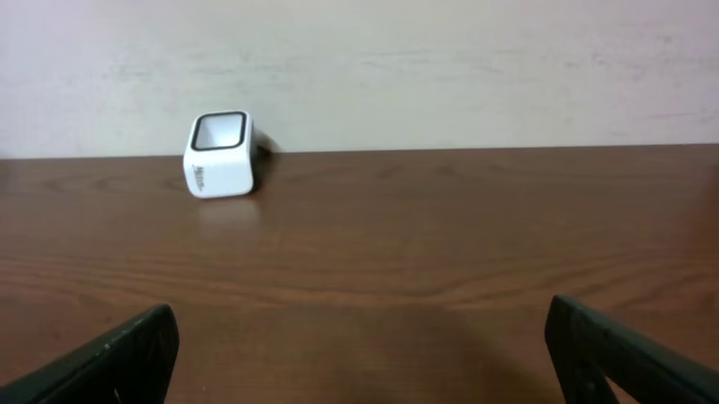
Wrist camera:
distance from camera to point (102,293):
14 inches
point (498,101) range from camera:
22 inches
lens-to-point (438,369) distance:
10 inches
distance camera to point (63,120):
25 inches
